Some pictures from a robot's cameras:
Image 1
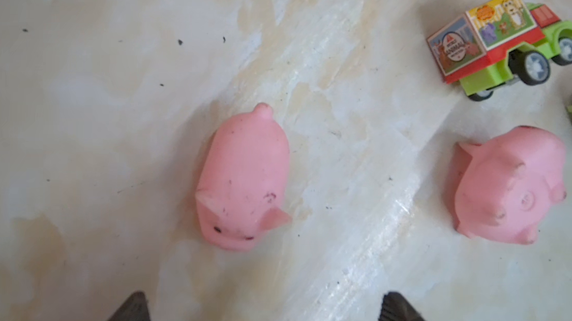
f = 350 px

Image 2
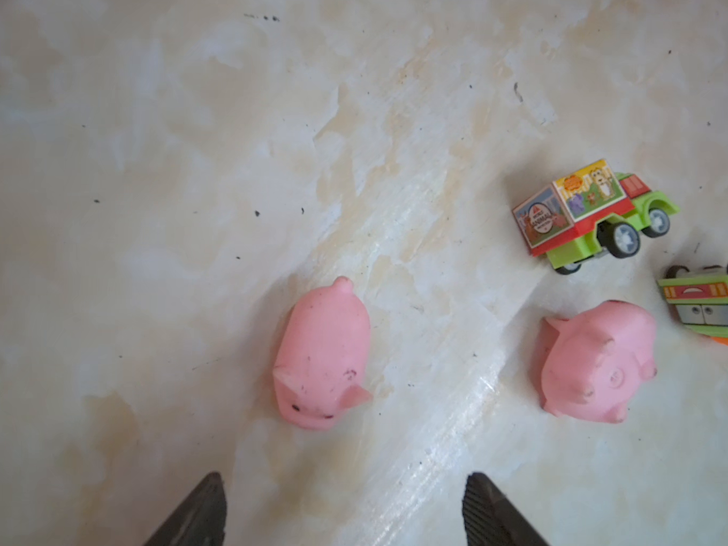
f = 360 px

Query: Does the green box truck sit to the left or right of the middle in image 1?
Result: Right
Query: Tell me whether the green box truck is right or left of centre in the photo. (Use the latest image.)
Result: Right
